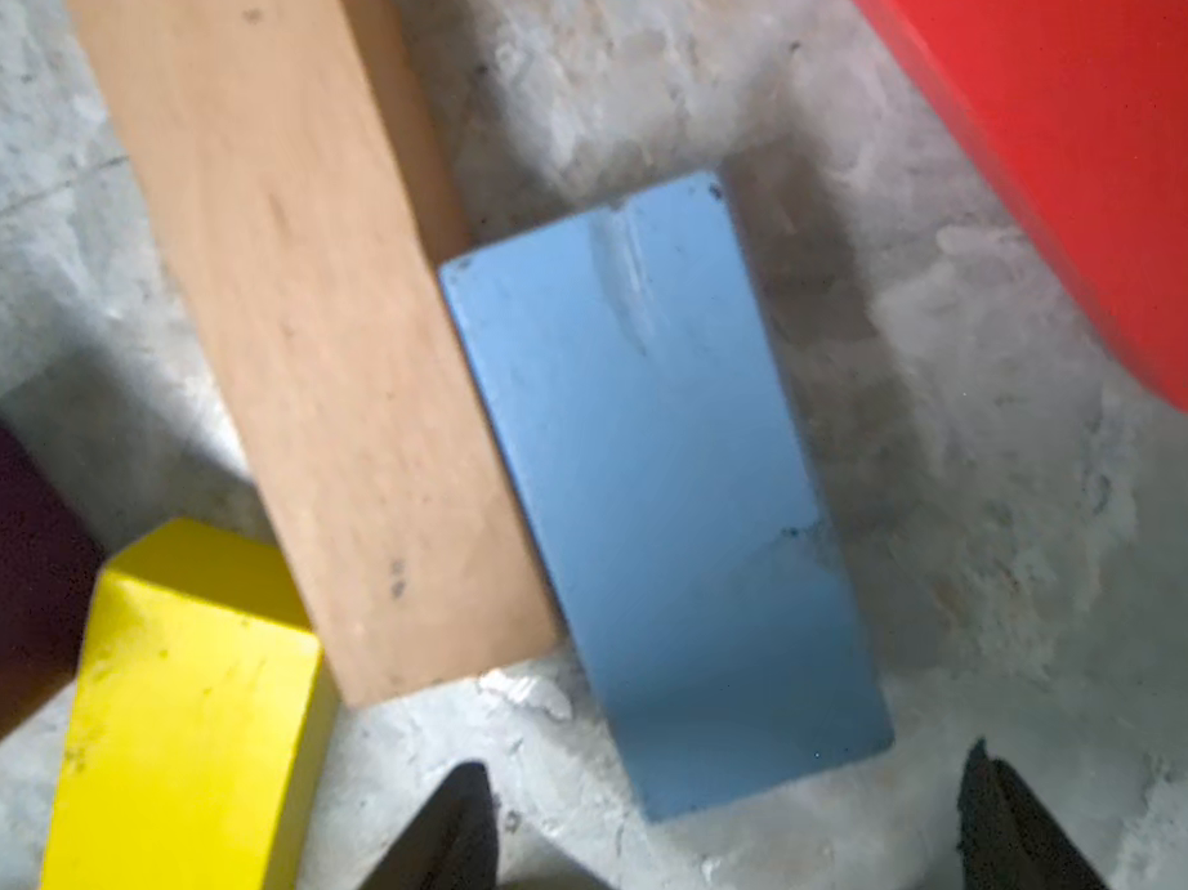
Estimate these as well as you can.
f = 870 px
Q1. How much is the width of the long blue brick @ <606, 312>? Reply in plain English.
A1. The span of the long blue brick @ <606, 312> from edge to edge is 2.8 centimetres.

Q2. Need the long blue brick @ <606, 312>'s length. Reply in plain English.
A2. The actual length of the long blue brick @ <606, 312> is close to 5.9 centimetres.

